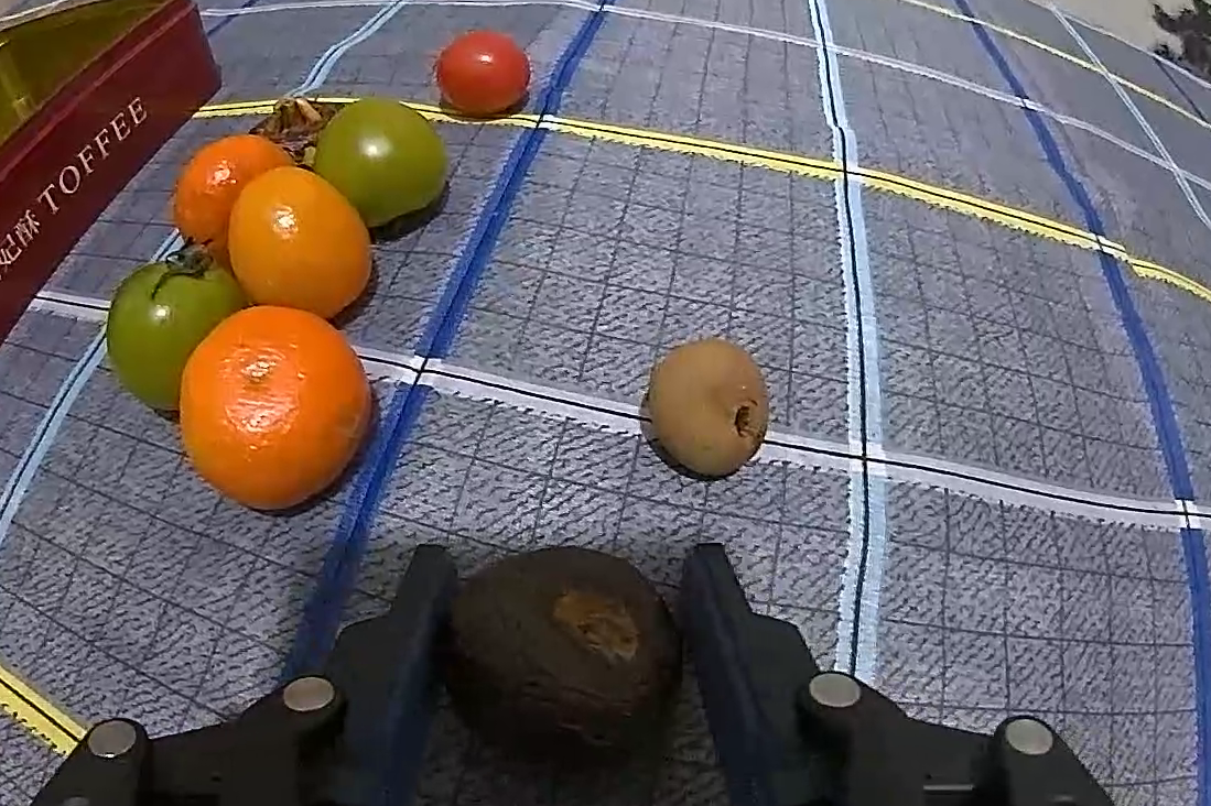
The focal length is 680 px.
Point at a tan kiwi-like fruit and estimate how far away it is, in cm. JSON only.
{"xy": [709, 390], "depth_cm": 12.7}
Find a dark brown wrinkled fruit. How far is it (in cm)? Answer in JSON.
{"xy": [561, 663], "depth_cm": 9.4}
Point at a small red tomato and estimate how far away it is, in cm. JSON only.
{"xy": [482, 72], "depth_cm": 20.4}
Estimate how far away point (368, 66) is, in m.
0.248
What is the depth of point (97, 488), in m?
0.138
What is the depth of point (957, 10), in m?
0.314
